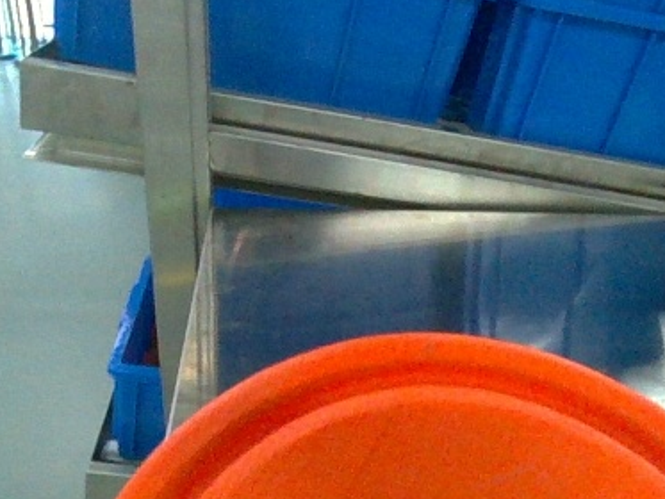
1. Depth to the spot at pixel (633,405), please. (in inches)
3.4 inches.
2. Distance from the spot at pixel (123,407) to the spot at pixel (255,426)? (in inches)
37.4 inches.
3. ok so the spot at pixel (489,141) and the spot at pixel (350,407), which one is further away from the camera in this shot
The spot at pixel (489,141).
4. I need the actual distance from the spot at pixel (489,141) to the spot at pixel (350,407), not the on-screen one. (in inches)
28.9 inches.
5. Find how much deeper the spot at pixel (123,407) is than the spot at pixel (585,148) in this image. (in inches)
5.2 inches.
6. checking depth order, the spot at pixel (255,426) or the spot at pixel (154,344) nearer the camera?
The spot at pixel (255,426).
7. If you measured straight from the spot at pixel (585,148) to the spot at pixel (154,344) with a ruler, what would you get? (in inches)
24.7 inches.
